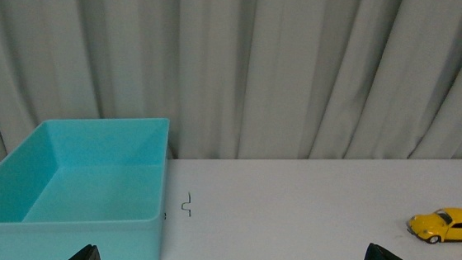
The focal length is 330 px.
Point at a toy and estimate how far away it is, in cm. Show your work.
Pixel: (440, 226)
Endpoints: (433, 213), (436, 242)
Apparent size = sqrt((436 - 433)**2 + (242 - 213)**2) = 29 px
Physical size ~ 4.2 cm
Distance = focal length * physical size / apparent size = 330 * 4.2 / 29 = 47.8 cm
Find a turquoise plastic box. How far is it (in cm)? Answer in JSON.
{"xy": [81, 183], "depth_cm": 60.4}
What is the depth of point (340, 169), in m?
0.68
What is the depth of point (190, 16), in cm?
51.5
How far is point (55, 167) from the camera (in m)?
0.63
